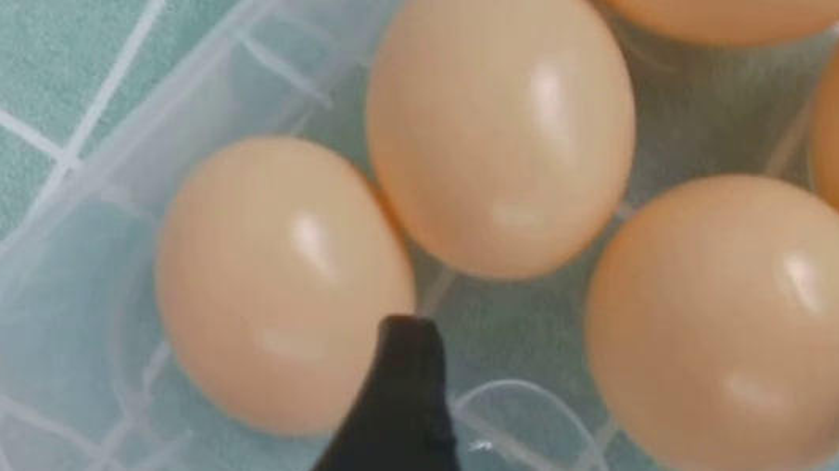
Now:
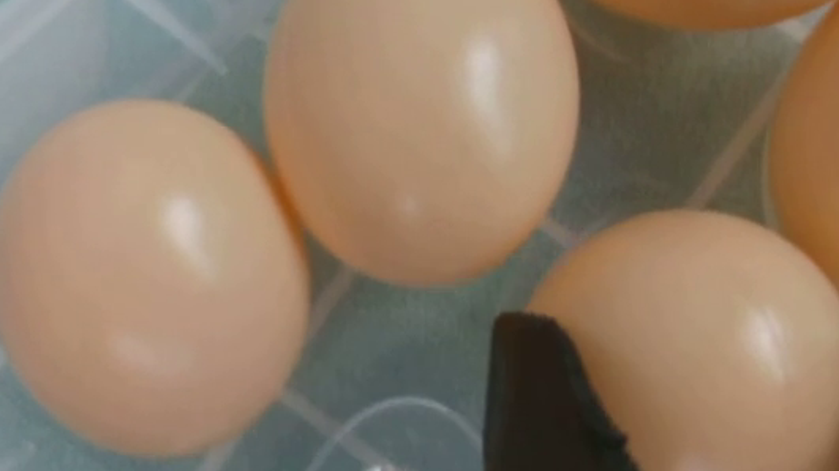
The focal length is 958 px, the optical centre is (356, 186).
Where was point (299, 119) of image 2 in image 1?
[401, 144]
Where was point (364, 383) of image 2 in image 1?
[472, 366]
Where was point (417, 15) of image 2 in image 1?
[496, 51]
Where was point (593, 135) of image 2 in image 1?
[668, 137]
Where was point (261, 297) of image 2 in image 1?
[378, 295]
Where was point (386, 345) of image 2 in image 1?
[490, 332]
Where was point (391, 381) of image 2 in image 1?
[496, 364]
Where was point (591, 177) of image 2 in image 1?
[669, 175]
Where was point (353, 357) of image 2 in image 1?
[461, 344]
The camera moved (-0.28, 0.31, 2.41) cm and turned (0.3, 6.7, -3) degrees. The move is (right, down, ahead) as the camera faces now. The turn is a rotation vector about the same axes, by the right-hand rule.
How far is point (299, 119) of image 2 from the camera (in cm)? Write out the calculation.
Same point in image 1: (401, 144)
Lens distortion: small
With the camera's turn undone = (401, 144) rotated by (-0.3, -6.7, 3) degrees = (291, 148)
Parallax in y = 148 - 119 = 29 px
Pixels from centre = 148 - 186 = -38 px
Depth = (focal length * move down - pixels from centre * move ahead) / parallax = (958 * 0.31 - (-38) * 2.41) / 29 = (296.98 - (-91.58)) / 29 = 388.56 / 29 = 13.4 cm
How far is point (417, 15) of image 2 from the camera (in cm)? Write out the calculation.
Same point in image 1: (496, 51)
Lens distortion: small
With the camera's turn undone = (496, 51) rotated by (-0.3, -6.7, 3) degrees = (390, 62)
Parallax in y = 62 - 15 = 47 px
Pixels from centre = 62 - 186 = -124 px
Depth = (focal length * move down - pixels from centre * move ahead) / parallax = (958 * 0.31 - (-124) * 2.41) / 47 = (296.98 - (-298.84)) / 47 = 595.82 / 47 = 12.7 cm
